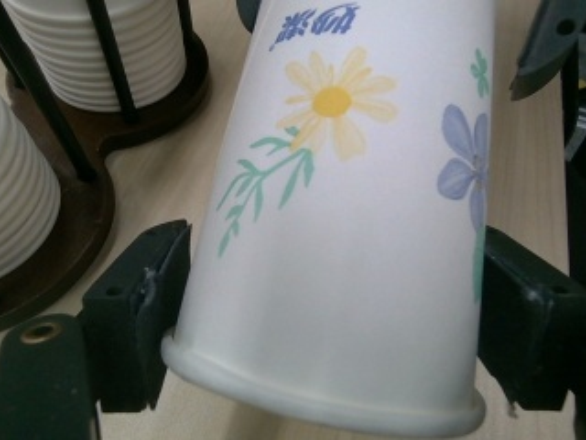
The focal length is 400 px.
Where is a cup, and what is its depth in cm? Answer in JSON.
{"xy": [348, 228], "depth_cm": 5.1}
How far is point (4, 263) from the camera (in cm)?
15.0
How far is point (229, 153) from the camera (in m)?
0.07
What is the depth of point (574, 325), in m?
0.06
